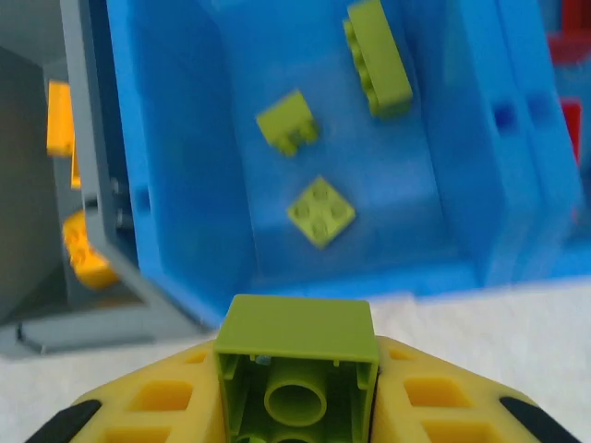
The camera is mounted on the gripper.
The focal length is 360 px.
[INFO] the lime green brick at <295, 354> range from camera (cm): 7
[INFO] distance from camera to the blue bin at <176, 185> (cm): 17
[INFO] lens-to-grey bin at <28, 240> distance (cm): 27
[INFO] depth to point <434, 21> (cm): 17
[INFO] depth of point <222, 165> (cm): 23
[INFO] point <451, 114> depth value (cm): 17
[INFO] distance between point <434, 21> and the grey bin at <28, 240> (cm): 30
